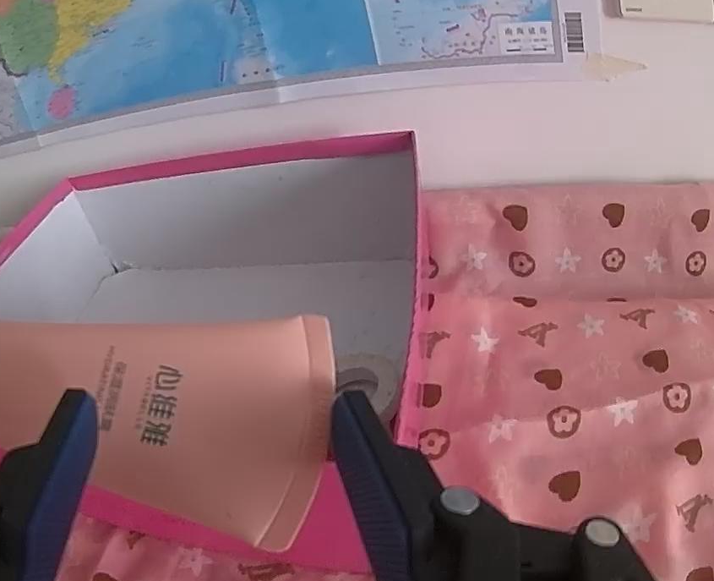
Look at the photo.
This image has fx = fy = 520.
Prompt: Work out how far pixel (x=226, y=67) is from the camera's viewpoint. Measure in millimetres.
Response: Around 350 mm.

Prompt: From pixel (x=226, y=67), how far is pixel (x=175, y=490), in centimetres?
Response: Around 32.1 cm.

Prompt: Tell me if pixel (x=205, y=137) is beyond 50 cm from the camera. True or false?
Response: False.

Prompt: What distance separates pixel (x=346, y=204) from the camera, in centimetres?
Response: Around 37.1 cm.

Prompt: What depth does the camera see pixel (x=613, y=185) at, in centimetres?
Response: Around 35.1 cm.

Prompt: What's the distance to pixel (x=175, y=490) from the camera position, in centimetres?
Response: Around 11.7 cm.

